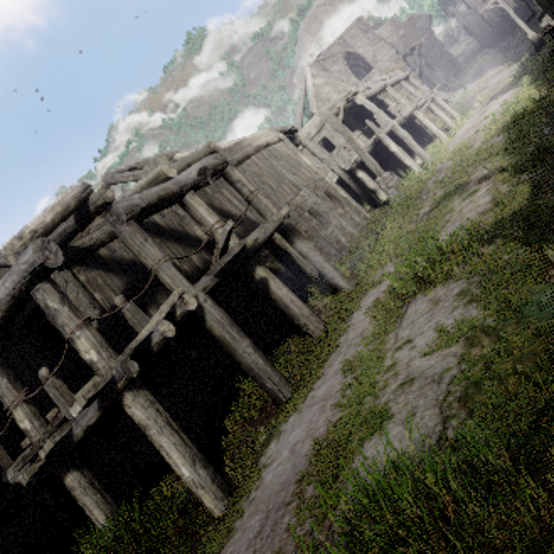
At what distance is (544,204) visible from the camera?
339 inches

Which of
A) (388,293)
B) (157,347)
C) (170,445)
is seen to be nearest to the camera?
(170,445)

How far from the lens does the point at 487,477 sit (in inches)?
172

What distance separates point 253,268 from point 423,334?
5.16m

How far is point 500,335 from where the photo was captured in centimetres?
612

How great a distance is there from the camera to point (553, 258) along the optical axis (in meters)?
6.93

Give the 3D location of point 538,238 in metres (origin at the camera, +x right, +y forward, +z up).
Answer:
(3.68, 7.96, 0.61)

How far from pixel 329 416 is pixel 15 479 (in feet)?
20.1

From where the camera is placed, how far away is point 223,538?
6.88 meters

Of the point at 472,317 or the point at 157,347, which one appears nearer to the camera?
the point at 472,317

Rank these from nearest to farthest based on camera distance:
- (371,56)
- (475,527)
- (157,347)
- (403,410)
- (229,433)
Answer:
(475,527) < (403,410) < (157,347) < (229,433) < (371,56)

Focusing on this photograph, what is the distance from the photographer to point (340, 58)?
1834 inches

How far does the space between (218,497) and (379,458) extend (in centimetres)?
333

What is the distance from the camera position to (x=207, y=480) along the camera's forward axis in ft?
26.9

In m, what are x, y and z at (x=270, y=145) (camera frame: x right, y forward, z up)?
(-0.31, 22.01, 5.56)

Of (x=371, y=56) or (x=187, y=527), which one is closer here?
(x=187, y=527)

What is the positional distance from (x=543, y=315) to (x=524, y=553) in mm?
2905

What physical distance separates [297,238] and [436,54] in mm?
61884

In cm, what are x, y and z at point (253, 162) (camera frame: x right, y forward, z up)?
(-92, 2014, 444)

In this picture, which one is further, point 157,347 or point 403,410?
point 157,347

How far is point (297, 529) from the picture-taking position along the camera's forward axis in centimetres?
584

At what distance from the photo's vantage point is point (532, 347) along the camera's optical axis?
5.53m

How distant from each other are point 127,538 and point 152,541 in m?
0.45
